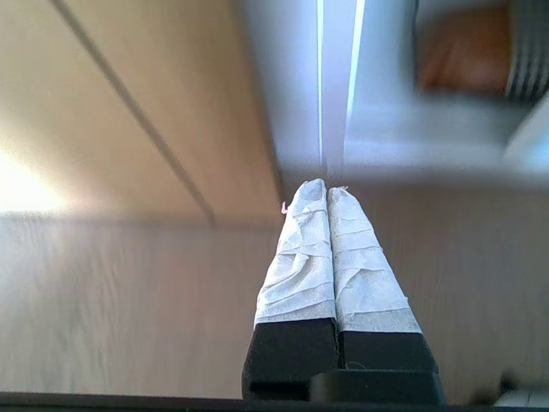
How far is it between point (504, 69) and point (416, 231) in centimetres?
38.0

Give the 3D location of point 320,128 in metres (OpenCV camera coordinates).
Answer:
(0.090, -0.150, 0.727)

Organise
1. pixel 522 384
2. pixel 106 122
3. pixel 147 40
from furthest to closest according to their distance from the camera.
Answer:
1. pixel 522 384
2. pixel 106 122
3. pixel 147 40

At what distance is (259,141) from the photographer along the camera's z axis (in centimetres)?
54.3

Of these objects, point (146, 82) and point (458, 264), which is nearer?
point (146, 82)

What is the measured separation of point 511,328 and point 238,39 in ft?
2.483

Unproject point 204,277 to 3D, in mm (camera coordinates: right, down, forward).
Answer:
(-156, 162, 839)

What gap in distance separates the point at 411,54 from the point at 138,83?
28.34 inches

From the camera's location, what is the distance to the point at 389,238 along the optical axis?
2.738 feet

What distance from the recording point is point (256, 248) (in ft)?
2.813

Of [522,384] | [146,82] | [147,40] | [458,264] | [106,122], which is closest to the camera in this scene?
[147,40]

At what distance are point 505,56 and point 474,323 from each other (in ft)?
1.803

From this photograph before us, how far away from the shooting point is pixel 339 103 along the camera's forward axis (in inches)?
26.07

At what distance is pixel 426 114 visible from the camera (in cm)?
86.5

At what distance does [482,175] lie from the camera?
2.795 feet

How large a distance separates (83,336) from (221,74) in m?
0.679

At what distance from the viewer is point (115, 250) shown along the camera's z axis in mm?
884

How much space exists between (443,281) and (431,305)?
6.0 cm

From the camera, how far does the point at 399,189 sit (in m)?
0.883

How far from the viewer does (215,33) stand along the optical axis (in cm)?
37.0

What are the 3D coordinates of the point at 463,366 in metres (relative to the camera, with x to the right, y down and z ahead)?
(0.375, 0.318, 0.716)

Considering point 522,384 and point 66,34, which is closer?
point 66,34

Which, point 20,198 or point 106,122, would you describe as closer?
point 106,122
